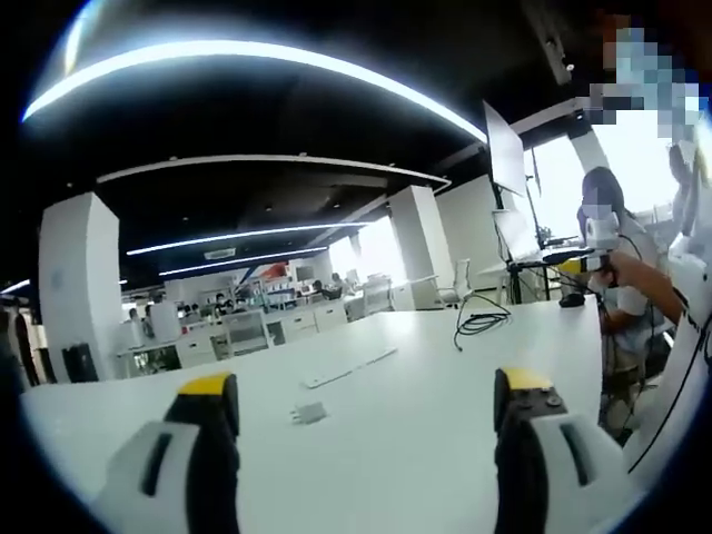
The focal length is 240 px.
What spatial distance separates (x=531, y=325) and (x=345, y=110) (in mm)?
2884

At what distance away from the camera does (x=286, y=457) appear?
0.255 metres

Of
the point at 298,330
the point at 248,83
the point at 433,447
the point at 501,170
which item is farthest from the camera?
the point at 298,330

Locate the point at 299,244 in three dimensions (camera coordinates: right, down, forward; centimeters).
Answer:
(-173.7, -63.9, 650.4)

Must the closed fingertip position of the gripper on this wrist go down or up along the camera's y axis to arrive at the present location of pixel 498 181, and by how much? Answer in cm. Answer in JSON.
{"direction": "up", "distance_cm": 37.7}

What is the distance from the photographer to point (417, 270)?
493.1cm

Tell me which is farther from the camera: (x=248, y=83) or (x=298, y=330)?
(x=298, y=330)

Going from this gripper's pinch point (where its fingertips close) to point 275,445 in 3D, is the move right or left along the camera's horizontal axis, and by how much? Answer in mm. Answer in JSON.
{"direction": "left", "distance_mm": 141}

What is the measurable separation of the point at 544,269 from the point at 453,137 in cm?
301.1

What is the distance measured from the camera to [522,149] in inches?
40.26

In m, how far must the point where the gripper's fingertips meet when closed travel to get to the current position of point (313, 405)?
0.342

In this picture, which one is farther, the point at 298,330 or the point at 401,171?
the point at 401,171

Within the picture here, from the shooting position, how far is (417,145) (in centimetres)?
353.0

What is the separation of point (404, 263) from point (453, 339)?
4660mm

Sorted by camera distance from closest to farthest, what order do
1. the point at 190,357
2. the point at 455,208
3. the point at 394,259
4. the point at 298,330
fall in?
the point at 190,357
the point at 298,330
the point at 455,208
the point at 394,259

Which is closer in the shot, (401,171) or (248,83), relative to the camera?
(248,83)

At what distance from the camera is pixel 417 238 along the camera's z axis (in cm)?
479.4

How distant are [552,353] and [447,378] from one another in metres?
0.238

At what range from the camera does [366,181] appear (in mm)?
4405

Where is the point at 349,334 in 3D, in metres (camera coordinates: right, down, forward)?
(-0.051, 0.312, 1.052)

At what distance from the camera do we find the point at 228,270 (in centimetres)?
585.7

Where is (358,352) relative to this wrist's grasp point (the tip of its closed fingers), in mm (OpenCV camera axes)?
(-5, 237, 631)

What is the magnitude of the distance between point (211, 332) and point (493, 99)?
15.843ft

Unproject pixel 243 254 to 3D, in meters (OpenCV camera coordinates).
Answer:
(-3.225, -0.341, 5.854)

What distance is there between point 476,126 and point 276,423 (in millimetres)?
3742

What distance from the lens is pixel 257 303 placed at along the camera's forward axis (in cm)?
559.8

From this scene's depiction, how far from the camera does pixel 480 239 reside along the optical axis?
5004 millimetres
